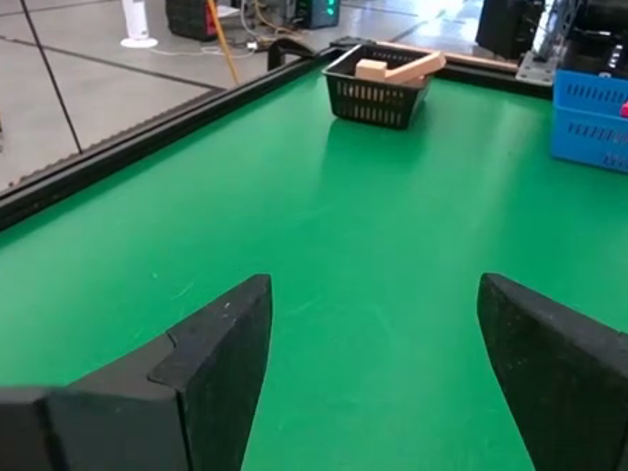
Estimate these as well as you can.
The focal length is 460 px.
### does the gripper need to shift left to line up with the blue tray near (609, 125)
Nope

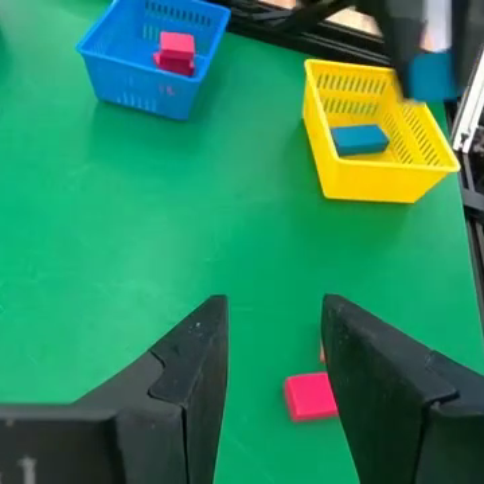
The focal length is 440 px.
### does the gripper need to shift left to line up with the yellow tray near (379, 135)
Nope

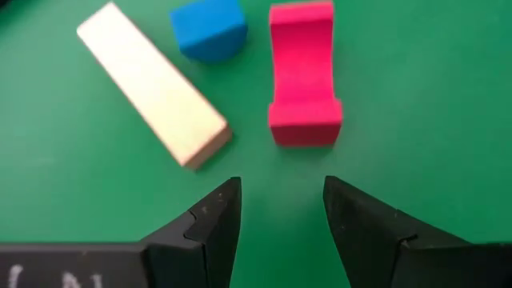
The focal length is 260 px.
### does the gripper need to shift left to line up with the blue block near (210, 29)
Yep

